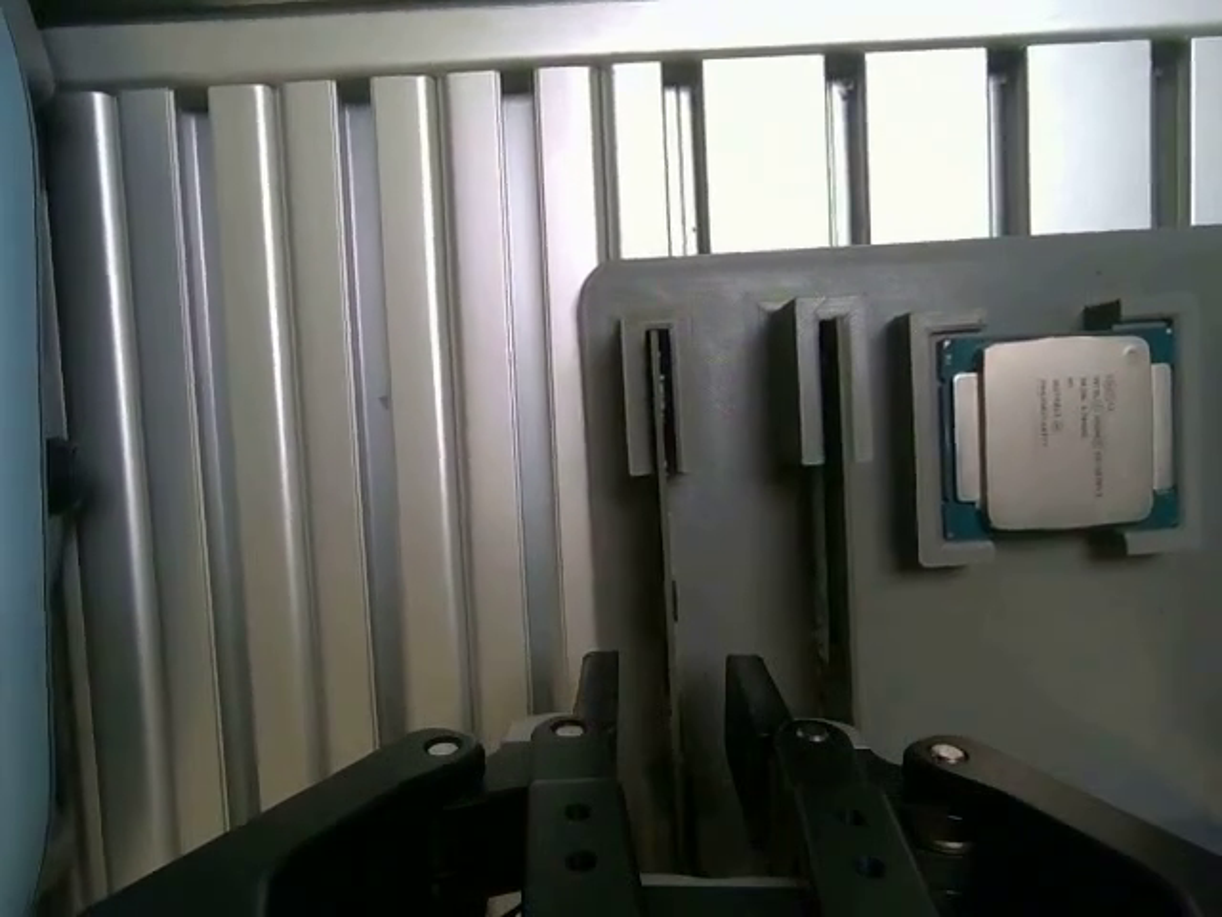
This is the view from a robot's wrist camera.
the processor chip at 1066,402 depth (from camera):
164 mm
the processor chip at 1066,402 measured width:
38 mm
